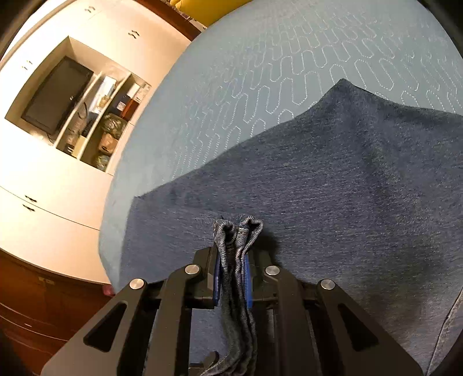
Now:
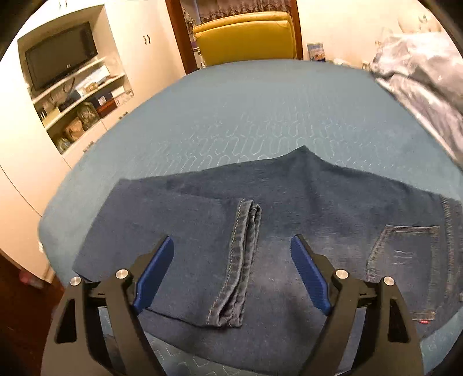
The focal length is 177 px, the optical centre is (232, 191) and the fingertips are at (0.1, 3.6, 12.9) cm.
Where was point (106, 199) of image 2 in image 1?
[126, 223]
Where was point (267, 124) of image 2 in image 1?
[281, 61]
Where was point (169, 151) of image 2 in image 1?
[177, 143]
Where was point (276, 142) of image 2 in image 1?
[299, 82]
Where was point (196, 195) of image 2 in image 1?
[197, 208]
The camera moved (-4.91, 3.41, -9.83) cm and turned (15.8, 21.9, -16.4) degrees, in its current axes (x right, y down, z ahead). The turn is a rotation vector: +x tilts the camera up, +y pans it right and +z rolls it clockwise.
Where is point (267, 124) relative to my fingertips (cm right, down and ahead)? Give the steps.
Match in image 1: (281, 61)
Lens distortion: too large to triangulate
Depth: about 31.1 cm
Right of the camera: about 6.5 cm
Down from the camera: about -12.6 cm
Offset = (right, down, depth) - fingertips = (6.5, -12.6, 31.1) - (0.1, 3.6, 12.9) = (6.4, -16.2, 18.2) cm
Would closing now pinch that exact spot? no
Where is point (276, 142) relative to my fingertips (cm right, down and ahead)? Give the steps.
Match in image 1: (299, 82)
Lens distortion: too large to triangulate
Depth: about 27.0 cm
Right of the camera: about 6.9 cm
Down from the camera: about -7.8 cm
Offset = (right, down, depth) - fingertips = (6.9, -7.8, 27.0) - (0.1, 3.6, 12.9) = (6.8, -11.4, 14.1) cm
Would closing now pinch that exact spot? no
